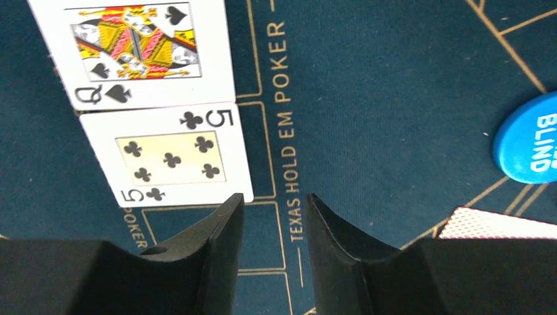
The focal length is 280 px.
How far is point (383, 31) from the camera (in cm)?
12.5
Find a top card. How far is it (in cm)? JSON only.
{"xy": [140, 54], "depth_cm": 13.5}
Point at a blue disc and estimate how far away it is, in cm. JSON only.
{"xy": [525, 144], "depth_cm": 14.1}
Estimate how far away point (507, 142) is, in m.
0.142
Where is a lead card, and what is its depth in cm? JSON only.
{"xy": [171, 150], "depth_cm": 15.9}
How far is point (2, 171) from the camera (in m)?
0.173
